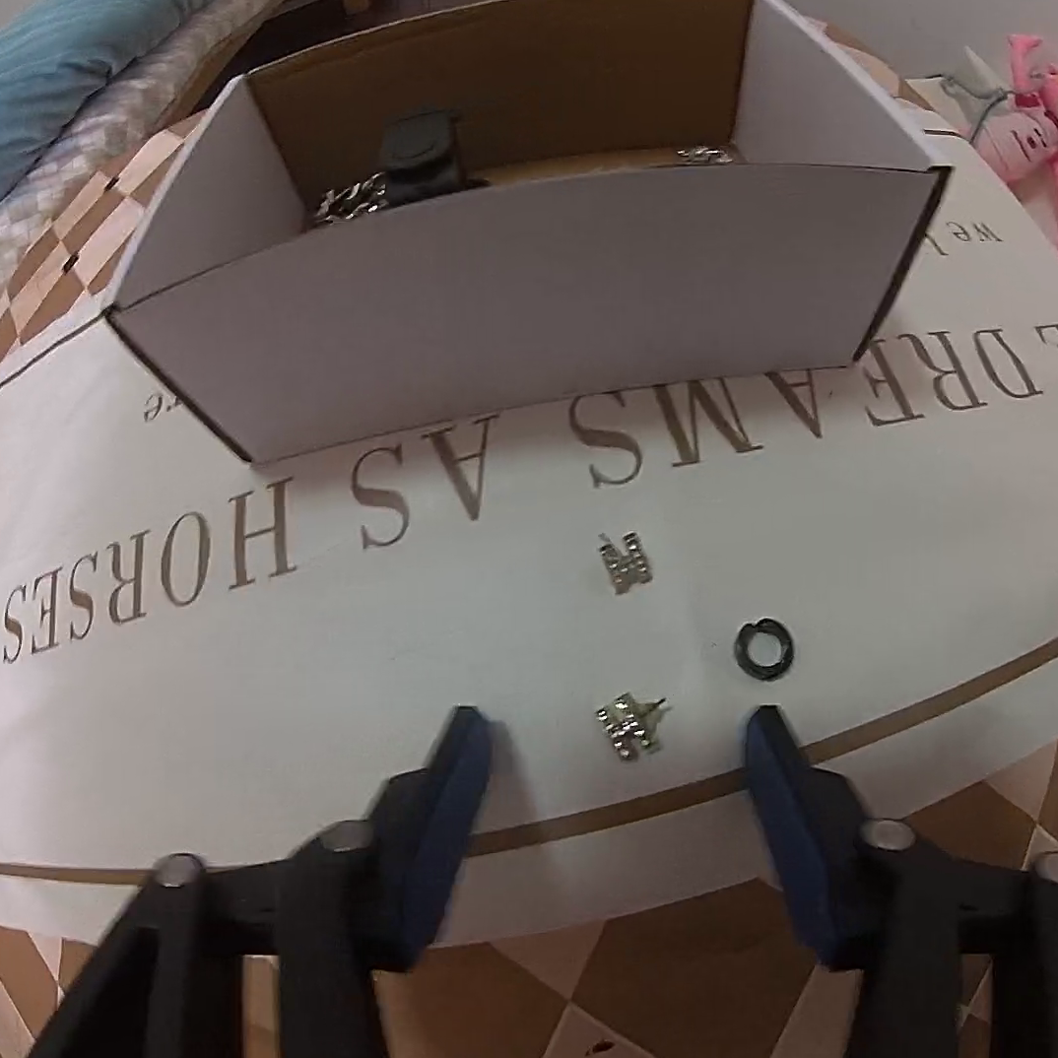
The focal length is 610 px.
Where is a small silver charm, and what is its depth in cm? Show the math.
Pixel: (628, 720)
Edges: (622, 695), (653, 750)
Apparent span = √((653 − 622)² + (750 − 695)²) = 63 px
Real span ≈ 1.4 cm
Distance = focal length × real span / apparent span = 610 × 1.4 / 63 = 13.6 cm
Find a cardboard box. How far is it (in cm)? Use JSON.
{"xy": [601, 267], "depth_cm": 11.1}
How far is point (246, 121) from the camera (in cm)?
12.9
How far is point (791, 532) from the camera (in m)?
0.141
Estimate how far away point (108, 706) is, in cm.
12.7
